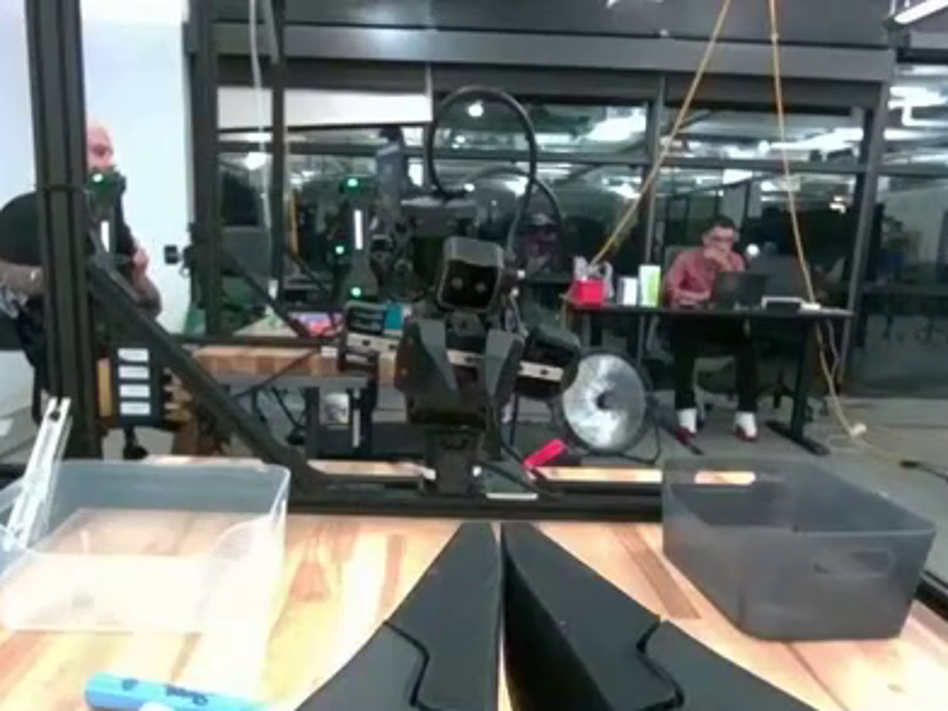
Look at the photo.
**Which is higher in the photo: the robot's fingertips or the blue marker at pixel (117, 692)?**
the robot's fingertips

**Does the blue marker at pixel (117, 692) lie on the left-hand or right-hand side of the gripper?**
left

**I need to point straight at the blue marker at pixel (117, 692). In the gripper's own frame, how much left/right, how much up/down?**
189 mm to the left, then 232 mm down

